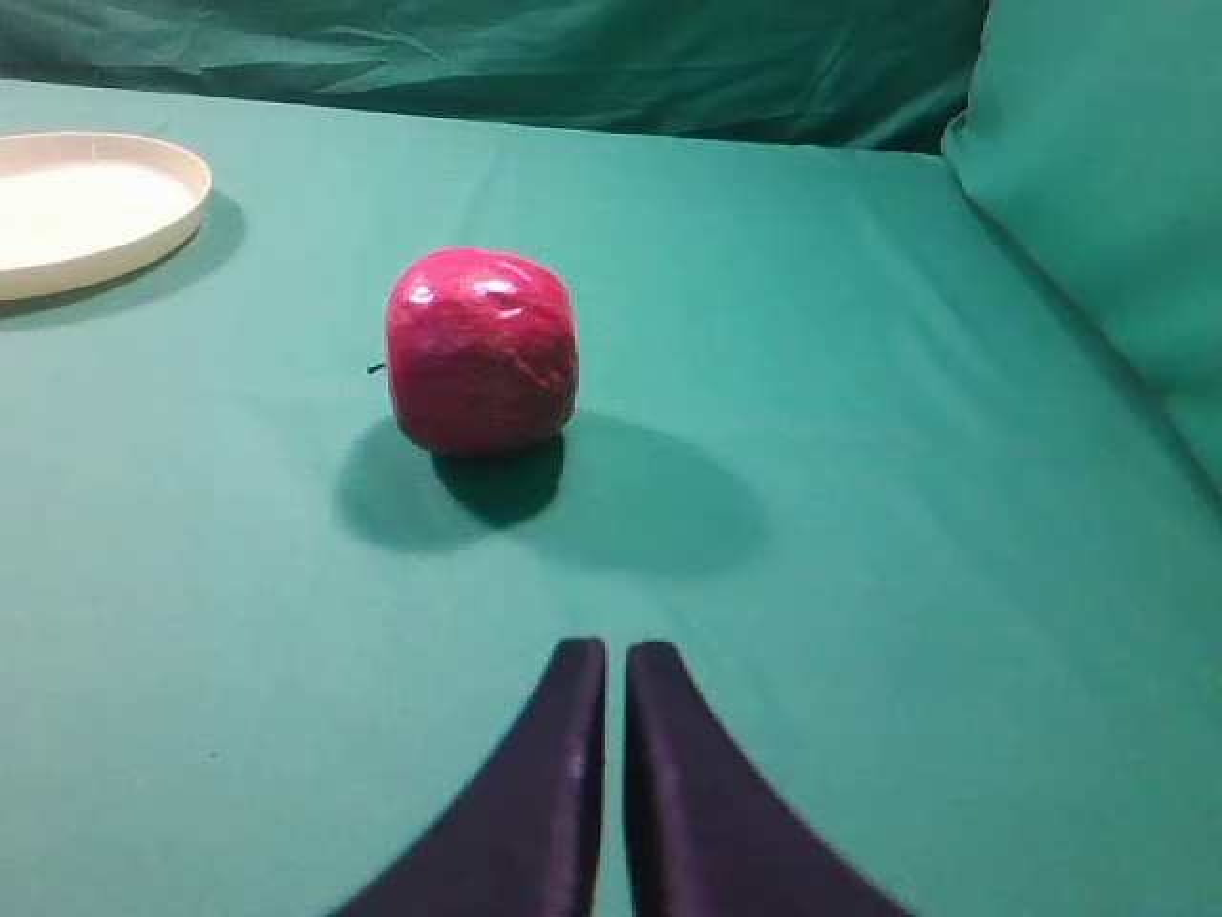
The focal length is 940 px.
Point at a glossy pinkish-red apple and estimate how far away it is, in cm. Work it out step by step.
Pixel: (484, 348)
Edge pixels: (481, 251), (481, 455)
Span in the image = 455 - 251 = 204 px
Actual span ≈ 7.5 cm
Distance from the camera = focal length × actual span / span in the image = 940 × 7.5 / 204 = 34.6 cm
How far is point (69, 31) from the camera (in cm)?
70.4
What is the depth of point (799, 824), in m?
0.079
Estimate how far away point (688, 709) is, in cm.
9.8
